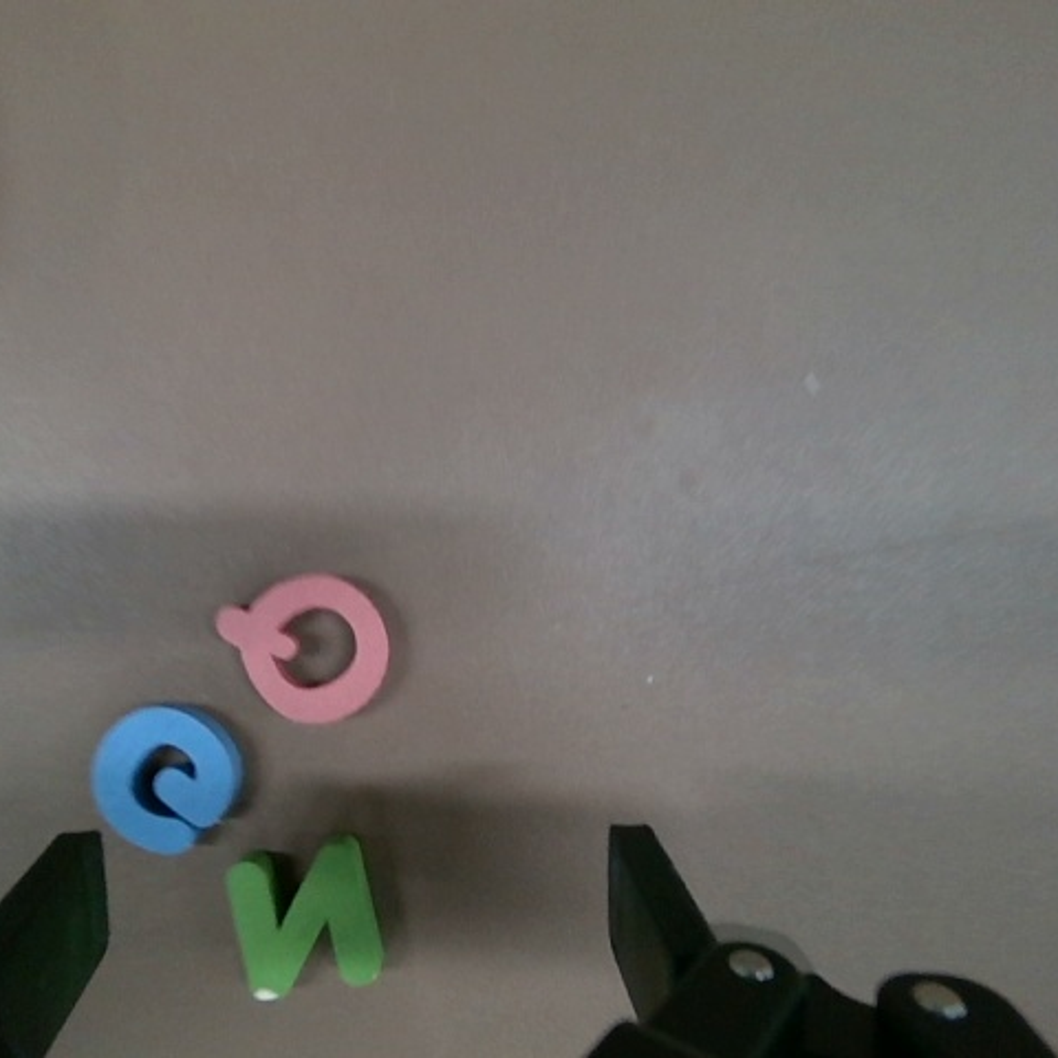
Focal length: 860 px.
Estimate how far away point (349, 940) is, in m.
0.187
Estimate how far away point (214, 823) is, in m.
0.190
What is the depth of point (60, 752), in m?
0.200
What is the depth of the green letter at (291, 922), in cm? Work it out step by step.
Physical span ≈ 3.1 cm
Endpoints: (238, 933), (374, 906)
Span in pixels = √((374 - 238)² + (933 - 906)²) = 139 px
Distance from the camera = focal length × physical span / span in pixels = 860 × 3.1 / 139 = 19.2 cm
